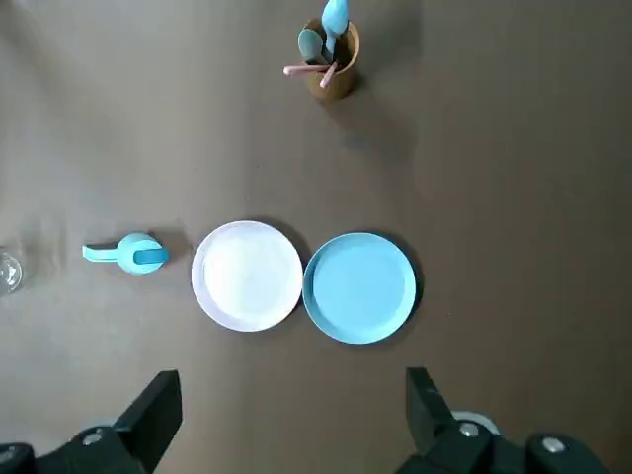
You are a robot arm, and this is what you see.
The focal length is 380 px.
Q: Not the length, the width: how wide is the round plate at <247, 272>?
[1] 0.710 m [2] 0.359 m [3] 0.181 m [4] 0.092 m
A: [3]
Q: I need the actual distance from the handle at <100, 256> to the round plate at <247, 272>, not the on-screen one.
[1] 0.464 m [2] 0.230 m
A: [2]
